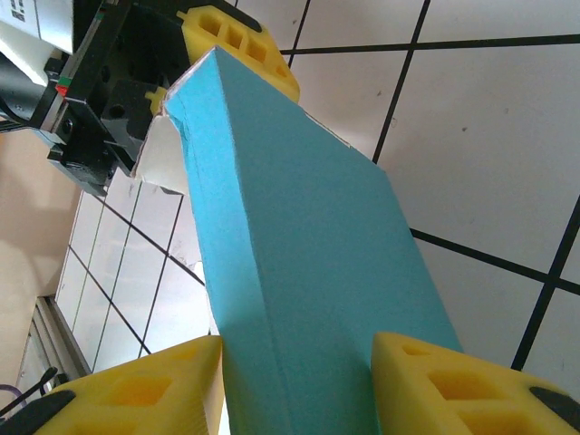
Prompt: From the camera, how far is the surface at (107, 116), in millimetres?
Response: 138

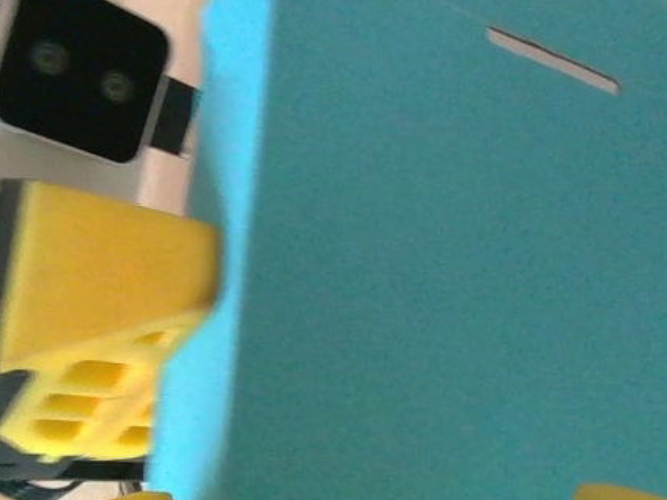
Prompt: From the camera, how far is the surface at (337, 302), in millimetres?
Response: 99

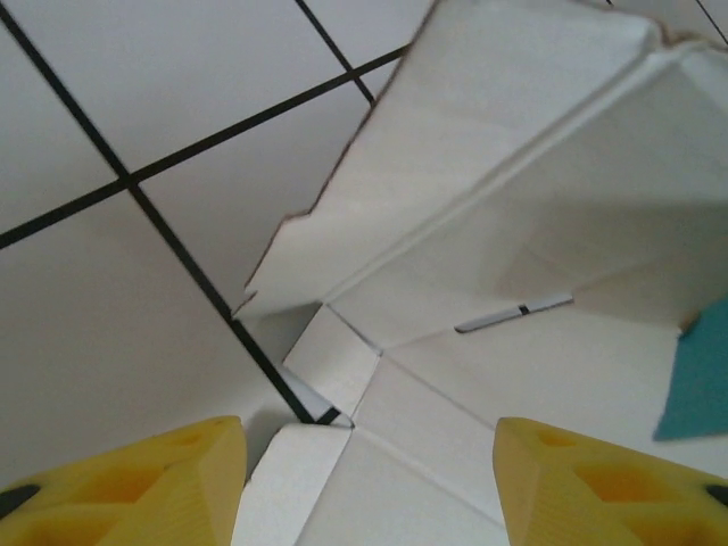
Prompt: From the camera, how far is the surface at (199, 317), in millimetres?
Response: 142

